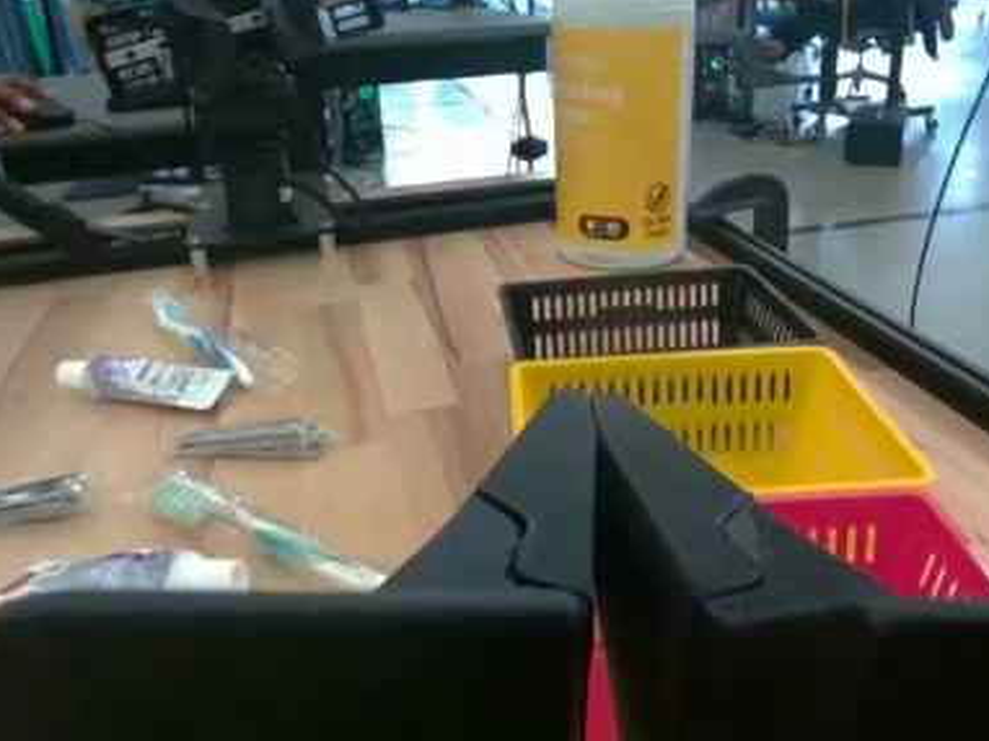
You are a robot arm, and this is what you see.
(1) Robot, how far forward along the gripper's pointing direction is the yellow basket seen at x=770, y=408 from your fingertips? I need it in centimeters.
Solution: 26.2
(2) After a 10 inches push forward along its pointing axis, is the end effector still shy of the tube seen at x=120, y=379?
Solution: yes
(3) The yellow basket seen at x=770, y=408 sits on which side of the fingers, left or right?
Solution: right
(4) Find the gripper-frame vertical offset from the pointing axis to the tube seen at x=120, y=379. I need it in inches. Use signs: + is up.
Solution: -6.7
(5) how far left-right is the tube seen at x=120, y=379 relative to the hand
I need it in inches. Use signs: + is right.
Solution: -9.6
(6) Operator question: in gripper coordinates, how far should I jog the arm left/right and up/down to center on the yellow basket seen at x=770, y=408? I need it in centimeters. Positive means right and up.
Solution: +10.9, -14.5
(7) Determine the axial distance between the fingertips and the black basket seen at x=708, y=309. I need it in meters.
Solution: 0.384
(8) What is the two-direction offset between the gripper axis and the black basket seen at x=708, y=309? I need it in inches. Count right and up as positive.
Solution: +4.1, -5.7
